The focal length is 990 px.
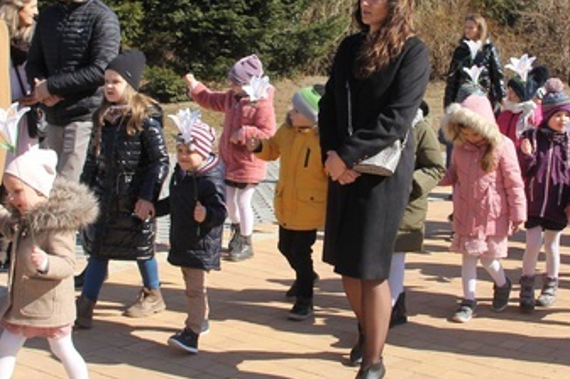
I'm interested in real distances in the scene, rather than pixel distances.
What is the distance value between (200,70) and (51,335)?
15.1 m

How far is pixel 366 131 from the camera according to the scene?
457 centimetres

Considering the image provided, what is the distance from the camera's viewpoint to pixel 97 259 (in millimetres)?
5970

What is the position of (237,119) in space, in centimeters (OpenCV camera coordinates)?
(-35, -53, 743)

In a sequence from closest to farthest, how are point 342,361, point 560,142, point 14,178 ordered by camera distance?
1. point 14,178
2. point 342,361
3. point 560,142

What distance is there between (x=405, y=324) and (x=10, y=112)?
2839 millimetres

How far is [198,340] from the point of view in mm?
5749

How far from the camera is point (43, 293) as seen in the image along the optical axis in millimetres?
4480

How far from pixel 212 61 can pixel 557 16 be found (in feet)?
40.7

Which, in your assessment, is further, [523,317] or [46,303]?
[523,317]

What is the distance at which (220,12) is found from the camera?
1896 cm

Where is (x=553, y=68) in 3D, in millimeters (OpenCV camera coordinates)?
(7709, -3460, 27850)

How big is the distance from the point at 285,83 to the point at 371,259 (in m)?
18.4

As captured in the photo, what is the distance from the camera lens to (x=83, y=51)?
6.10m

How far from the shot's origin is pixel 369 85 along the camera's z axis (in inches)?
184

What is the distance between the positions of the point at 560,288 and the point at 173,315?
9.23ft

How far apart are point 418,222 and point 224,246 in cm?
268

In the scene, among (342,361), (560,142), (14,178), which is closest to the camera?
(14,178)

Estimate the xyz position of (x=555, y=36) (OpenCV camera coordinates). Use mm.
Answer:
(7717, -4360, 27660)

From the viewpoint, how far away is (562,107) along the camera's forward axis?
656cm

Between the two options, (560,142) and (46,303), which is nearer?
(46,303)

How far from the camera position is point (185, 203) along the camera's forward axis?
5.56 m

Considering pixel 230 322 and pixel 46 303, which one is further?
pixel 230 322
